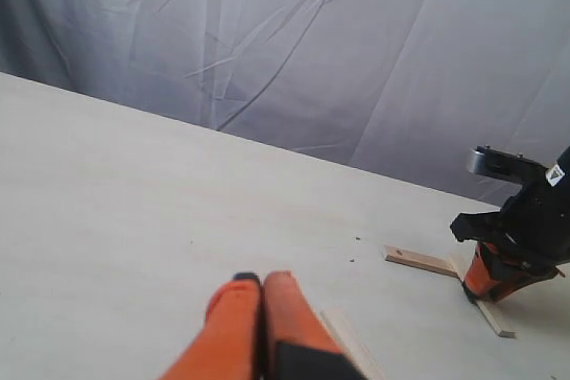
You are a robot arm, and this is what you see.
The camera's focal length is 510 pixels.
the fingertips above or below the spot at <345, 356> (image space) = above
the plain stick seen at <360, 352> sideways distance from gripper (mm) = 81 right
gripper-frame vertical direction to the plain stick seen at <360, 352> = down
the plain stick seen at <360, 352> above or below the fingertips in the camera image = below
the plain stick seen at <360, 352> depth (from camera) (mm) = 416
